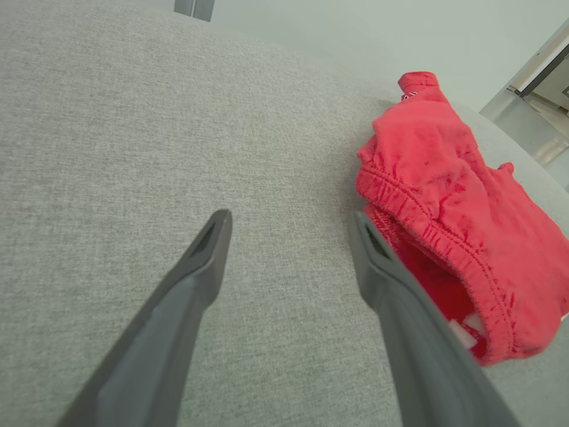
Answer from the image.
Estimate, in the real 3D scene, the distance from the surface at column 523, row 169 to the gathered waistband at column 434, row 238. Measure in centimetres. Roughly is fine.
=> 40 cm
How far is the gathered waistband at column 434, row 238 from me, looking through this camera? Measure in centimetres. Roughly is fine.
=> 15 cm
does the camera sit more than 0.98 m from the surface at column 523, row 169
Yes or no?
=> No
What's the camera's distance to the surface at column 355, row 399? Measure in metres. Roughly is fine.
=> 0.13 m
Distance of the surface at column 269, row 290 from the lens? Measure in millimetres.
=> 144 mm
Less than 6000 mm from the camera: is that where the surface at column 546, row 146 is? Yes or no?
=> Yes
